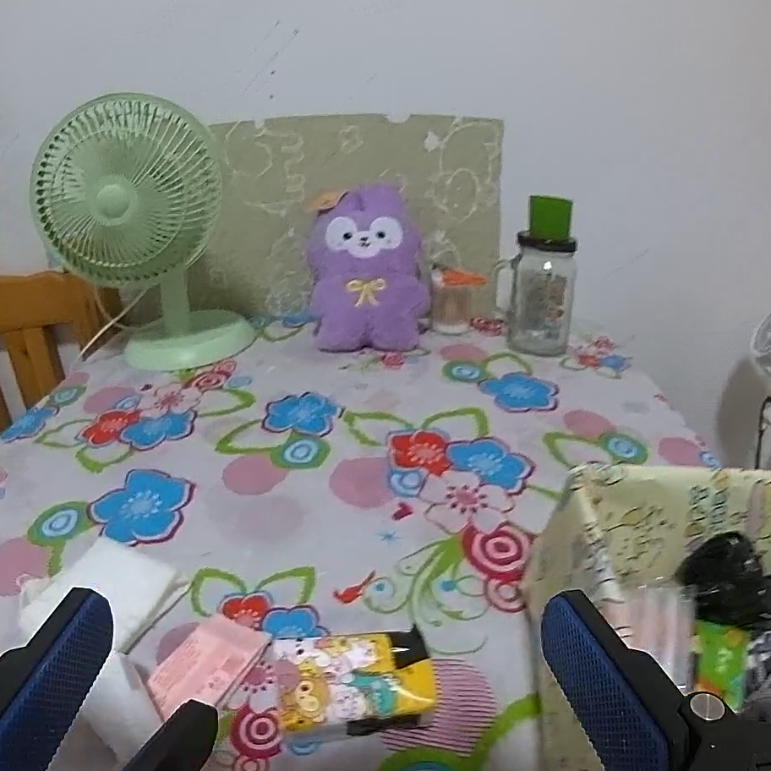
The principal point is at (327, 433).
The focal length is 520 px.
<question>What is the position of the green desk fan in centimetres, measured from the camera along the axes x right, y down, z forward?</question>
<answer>(-18.9, -26.7, 42.6)</answer>
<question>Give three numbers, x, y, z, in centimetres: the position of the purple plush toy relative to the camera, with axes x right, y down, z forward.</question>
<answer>(5.0, -17.0, 56.8)</answer>
